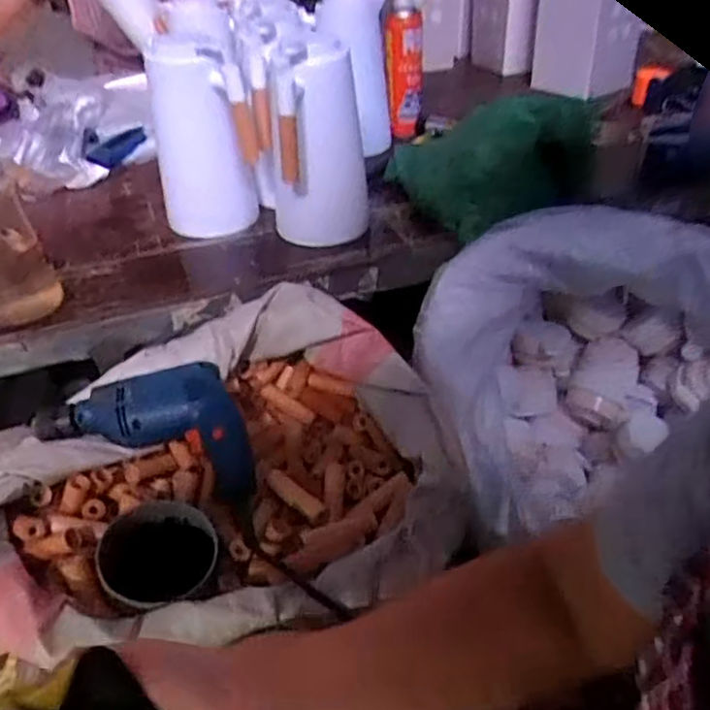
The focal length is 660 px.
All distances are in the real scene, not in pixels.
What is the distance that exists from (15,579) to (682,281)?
794 mm

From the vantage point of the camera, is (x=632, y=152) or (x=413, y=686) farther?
(x=632, y=152)

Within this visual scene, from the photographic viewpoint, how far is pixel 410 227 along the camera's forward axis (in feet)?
3.313

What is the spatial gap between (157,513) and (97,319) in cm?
27.6

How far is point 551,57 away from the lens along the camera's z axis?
3.822 ft

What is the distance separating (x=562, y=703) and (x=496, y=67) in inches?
80.94

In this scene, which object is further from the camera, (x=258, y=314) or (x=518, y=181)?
(x=518, y=181)

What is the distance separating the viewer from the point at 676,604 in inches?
12.18

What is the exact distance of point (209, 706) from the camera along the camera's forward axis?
1.150 ft

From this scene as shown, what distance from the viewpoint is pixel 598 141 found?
0.977 metres

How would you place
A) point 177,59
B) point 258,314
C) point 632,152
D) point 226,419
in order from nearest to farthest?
1. point 226,419
2. point 258,314
3. point 177,59
4. point 632,152

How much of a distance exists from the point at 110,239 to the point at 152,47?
0.294 metres

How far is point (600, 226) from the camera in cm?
82.9

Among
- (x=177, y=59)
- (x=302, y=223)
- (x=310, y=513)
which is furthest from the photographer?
(x=302, y=223)

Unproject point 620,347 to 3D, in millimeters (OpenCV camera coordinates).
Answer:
(363, -10, 902)

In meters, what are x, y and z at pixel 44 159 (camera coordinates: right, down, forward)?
(-0.512, -0.322, 1.086)

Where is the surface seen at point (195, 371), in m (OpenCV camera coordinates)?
(-0.182, 0.019, 0.753)

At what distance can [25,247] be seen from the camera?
0.800 m

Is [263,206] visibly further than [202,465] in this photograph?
Yes

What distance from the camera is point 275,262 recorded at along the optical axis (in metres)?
0.888

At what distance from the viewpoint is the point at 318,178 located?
1041 mm

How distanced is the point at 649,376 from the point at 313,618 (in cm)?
57.2

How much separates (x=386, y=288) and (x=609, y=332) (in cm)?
31.6
